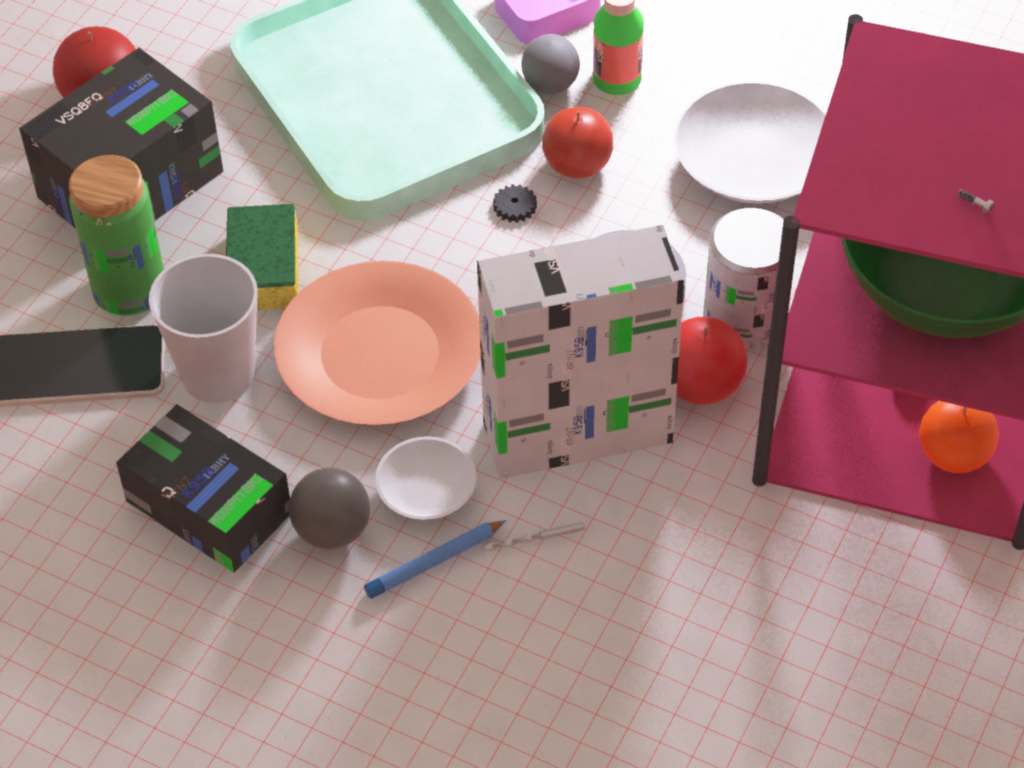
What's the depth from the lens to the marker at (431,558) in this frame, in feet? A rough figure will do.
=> Roughly 6 feet from the viewpoint.
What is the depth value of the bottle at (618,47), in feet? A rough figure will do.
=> The depth is 7 feet.
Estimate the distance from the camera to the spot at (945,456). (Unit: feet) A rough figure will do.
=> That's 6 feet.
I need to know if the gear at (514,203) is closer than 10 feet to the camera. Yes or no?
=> Yes.
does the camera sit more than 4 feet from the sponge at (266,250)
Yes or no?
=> Yes.
